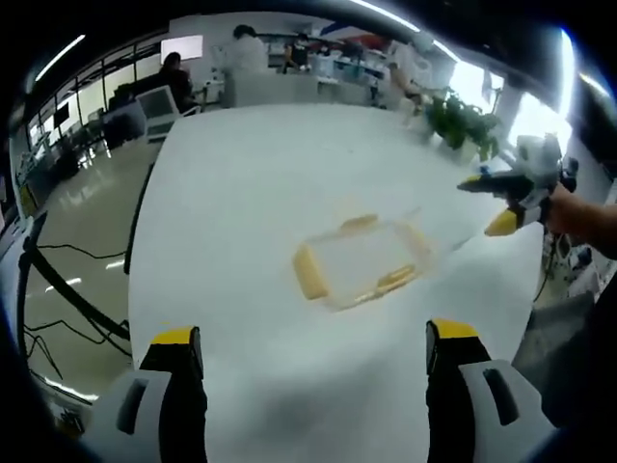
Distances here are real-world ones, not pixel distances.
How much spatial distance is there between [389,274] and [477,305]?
0.184 metres

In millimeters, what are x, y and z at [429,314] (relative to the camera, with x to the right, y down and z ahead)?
(149, 108, 219)

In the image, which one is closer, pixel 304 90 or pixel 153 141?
pixel 304 90

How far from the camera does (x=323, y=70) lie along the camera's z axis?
3.368 metres

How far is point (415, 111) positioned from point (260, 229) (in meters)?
1.010

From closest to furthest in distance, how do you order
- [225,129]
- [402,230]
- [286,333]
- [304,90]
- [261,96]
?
[286,333], [402,230], [225,129], [261,96], [304,90]

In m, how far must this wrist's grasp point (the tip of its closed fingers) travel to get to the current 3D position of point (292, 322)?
0.092

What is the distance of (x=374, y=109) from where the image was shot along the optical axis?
106.0 centimetres

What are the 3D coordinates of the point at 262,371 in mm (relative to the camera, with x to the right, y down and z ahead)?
(-51, 136, 160)

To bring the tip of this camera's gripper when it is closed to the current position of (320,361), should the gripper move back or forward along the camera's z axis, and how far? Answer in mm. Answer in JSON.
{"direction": "forward", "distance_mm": 51}

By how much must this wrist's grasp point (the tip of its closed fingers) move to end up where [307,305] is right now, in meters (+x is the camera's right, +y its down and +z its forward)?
(-0.006, 0.031, 0.093)

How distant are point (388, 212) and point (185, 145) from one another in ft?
1.841

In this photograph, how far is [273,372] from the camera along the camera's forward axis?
0.529 ft

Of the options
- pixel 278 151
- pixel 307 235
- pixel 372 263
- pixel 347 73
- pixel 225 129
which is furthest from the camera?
pixel 347 73

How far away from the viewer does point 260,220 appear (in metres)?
0.297

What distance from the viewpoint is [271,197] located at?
0.337 m

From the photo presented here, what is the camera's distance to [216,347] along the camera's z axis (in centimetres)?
16.8

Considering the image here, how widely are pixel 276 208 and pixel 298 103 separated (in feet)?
2.767

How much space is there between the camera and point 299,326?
199 mm

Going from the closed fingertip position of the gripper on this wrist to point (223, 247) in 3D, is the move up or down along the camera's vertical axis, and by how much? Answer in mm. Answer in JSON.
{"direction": "up", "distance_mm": 29}

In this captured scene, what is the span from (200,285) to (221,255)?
5.1 centimetres

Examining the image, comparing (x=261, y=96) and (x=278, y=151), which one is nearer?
(x=278, y=151)

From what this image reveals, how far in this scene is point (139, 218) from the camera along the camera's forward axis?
0.265m

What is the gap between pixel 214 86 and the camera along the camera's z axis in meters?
1.826

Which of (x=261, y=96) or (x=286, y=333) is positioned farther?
(x=261, y=96)

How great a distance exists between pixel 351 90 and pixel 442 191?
271.0 centimetres

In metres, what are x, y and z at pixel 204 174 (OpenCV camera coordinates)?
(-0.228, -0.119, 0.369)
